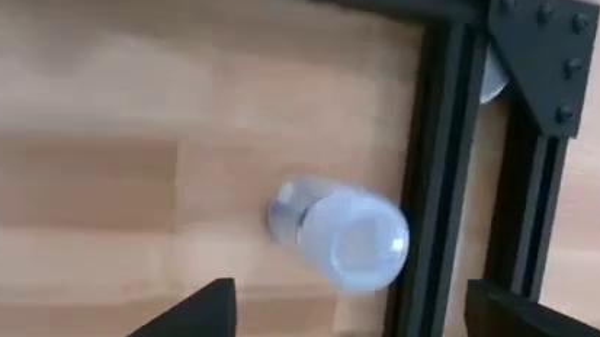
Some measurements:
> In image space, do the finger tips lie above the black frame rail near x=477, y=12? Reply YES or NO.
NO
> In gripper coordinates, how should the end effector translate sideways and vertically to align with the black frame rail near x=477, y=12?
5.5 centimeters right, 6.6 centimeters up
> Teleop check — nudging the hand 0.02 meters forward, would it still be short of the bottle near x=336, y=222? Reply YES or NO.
YES
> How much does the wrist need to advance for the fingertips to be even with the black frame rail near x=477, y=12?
about 10.9 centimeters
